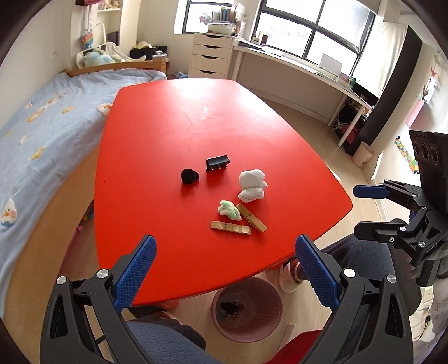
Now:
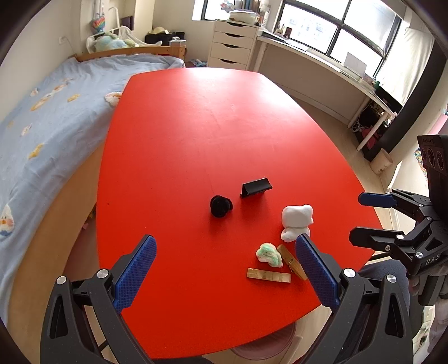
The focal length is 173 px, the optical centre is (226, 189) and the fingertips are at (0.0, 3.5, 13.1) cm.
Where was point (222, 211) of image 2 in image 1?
[189, 179]
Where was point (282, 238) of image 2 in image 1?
[239, 197]
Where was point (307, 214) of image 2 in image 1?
[257, 176]
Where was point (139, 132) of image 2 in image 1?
[128, 132]
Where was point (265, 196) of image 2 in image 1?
[226, 169]
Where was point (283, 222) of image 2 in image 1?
[240, 185]
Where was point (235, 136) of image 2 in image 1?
[204, 130]
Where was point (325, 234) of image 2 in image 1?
[284, 200]
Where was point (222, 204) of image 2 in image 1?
[189, 173]
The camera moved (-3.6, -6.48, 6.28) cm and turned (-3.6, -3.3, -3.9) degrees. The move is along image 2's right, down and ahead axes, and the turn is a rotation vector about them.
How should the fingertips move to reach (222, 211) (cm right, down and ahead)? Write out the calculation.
Same point in image 1: (189, 179)
Lens distortion: small
Without the rotation = (189, 179) rotated by (3.6, 3.3, 3.9) degrees = (200, 166)
Shift in y = 166 − 211 = -45 px
Pixels from centre = 166 − 189 = -23 px
Depth = (focal length × move down − pixels from centre × move ahead) ÷ shift = (173 × (-6.48) − (-23) × 6.28) ÷ (-45) = (-1121.04 − (-144.44)) ÷ (-45) = -976.6 ÷ (-45) = 21.7 cm
Right of the camera = (x − centre x) × depth ÷ focal length = (222 − 226) × 21.7 ÷ 173 = -0.5 cm
Down from the camera = (y − centre y) × depth ÷ focal length = (211 − 189) × 21.7 ÷ 173 = 2.8 cm
Offset = (right, down, depth) − fingertips = (-0.5, 2.8, 21.7) − (0.0, 3.5, 13.1) = (-0.5, -0.7, 8.6) cm
Between the fingers? no
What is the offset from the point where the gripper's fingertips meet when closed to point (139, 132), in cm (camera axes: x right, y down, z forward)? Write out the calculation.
Same point in image 1: (128, 132)
Lens distortion: too large to triangulate
Depth by eye ≈ 28.4 cm
Right of the camera ≈ -16.5 cm
Down from the camera ≈ -11.0 cm
Offset = (right, down, depth) − fingertips = (-16.5, -11.0, 28.4) − (0.0, 3.5, 13.1) = (-16.5, -14.5, 15.3) cm
Between the fingers? no
